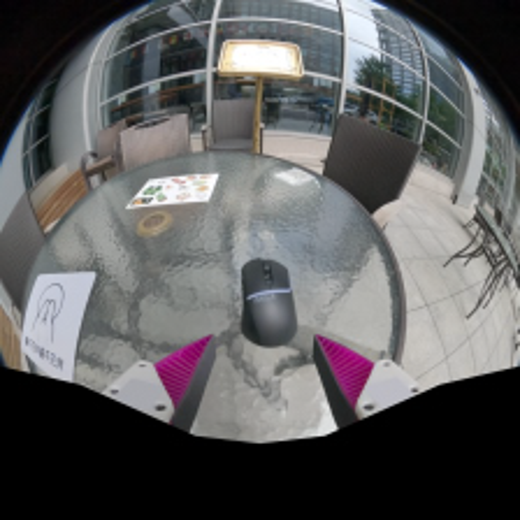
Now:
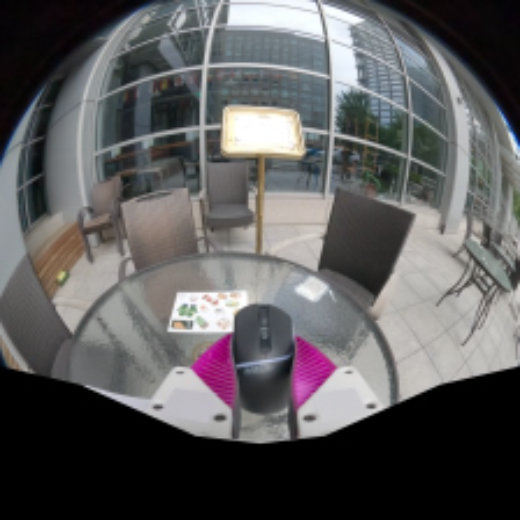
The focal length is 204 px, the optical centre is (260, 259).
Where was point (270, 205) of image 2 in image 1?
[277, 142]
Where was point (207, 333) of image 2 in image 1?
[163, 205]
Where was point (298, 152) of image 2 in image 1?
[296, 73]
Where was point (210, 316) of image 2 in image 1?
[171, 192]
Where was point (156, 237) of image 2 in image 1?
[151, 160]
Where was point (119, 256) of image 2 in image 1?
hidden
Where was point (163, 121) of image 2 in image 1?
[170, 68]
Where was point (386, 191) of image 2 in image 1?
hidden
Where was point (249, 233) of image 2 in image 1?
hidden
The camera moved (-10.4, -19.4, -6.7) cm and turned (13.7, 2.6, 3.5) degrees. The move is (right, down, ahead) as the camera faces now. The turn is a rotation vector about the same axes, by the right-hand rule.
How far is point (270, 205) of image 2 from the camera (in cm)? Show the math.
In image 1: (277, 142)
Lens distortion: too large to triangulate
Depth by eye ~ 277.7 cm
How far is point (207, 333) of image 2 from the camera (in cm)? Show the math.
In image 1: (163, 205)
Lens distortion: too large to triangulate
Depth by eye ~ 47.7 cm
